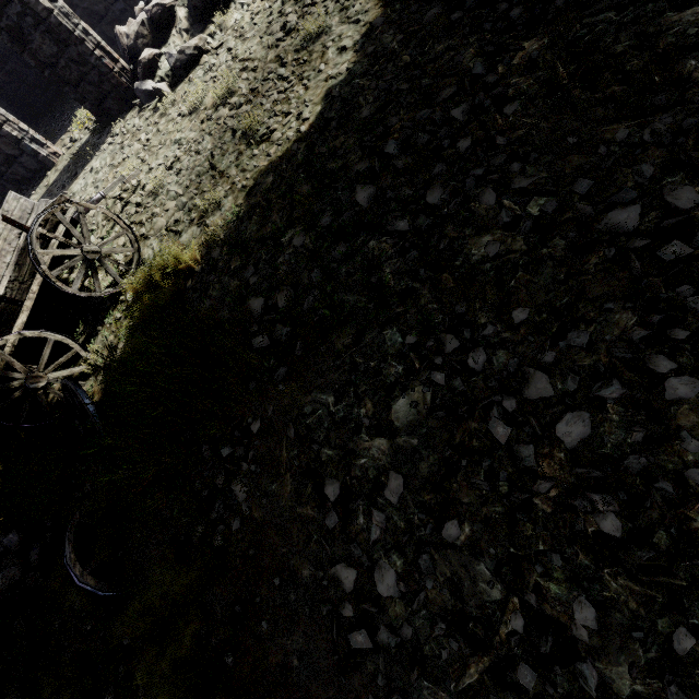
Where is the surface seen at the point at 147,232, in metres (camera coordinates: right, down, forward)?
(-3.04, -1.77, 5.28)

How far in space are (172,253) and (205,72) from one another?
4.23 metres

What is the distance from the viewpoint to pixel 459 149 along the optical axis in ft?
10.2

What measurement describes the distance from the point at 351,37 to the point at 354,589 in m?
6.10

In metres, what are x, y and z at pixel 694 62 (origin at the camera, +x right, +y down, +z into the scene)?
(2.40, -1.99, 2.43)

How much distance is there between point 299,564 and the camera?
255 centimetres

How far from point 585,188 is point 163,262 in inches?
173

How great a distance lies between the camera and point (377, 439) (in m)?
2.58

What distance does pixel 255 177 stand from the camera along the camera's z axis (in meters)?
4.47

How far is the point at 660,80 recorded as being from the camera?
250 cm

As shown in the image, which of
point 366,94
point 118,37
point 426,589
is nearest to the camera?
point 426,589

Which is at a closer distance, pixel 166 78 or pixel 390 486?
pixel 390 486

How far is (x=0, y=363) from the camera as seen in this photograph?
4324mm

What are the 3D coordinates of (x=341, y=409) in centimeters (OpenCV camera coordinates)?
(-7, 48, 281)

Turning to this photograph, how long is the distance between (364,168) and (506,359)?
243 cm

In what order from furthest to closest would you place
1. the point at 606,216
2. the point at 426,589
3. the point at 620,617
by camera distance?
the point at 606,216, the point at 426,589, the point at 620,617

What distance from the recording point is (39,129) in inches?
383

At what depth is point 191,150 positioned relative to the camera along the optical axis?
5504 mm

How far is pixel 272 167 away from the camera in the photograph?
4367mm

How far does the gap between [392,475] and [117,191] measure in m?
6.97

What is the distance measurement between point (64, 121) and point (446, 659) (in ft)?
42.8

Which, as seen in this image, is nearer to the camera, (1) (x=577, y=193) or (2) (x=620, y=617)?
(2) (x=620, y=617)

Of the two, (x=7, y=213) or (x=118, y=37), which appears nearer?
(x=7, y=213)
